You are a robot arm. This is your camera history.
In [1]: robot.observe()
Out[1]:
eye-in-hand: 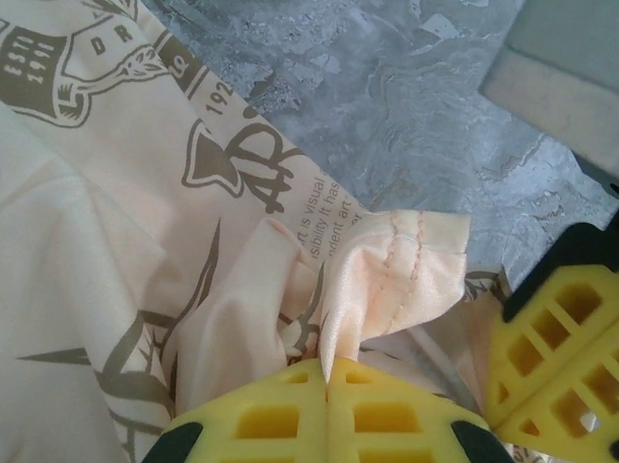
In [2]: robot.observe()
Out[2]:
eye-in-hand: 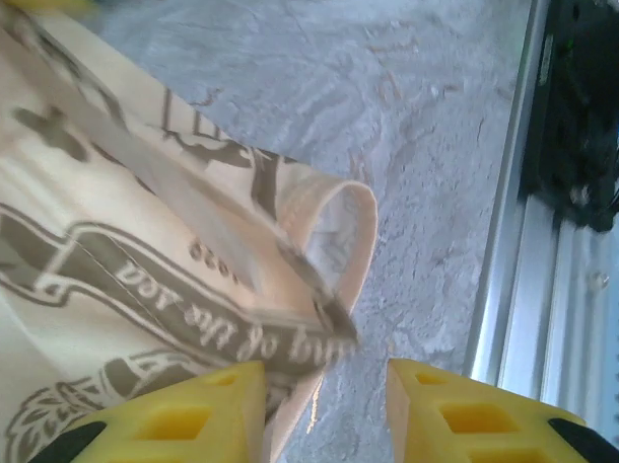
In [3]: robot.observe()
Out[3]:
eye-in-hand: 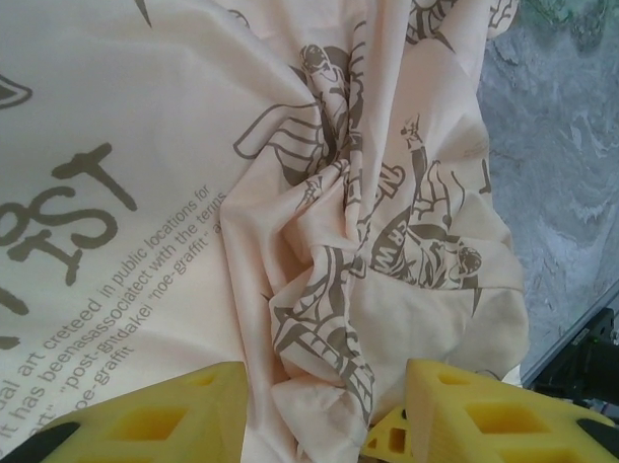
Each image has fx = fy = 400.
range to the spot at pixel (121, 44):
13.4 centimetres
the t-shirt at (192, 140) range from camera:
15.1 centimetres
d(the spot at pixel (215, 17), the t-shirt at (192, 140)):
4.9 centimetres
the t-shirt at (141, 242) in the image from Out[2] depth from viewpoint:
10.2 centimetres
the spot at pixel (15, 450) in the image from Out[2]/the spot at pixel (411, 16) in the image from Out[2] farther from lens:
the spot at pixel (411, 16) in the image from Out[2]
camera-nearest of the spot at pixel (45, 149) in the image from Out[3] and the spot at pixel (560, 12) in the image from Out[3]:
the spot at pixel (45, 149) in the image from Out[3]
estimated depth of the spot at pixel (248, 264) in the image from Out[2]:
11.8 centimetres
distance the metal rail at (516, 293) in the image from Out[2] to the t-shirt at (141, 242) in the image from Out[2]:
18.1 centimetres
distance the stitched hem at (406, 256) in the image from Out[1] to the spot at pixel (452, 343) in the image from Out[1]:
6.4 centimetres
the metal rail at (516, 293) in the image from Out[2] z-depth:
20.1 centimetres
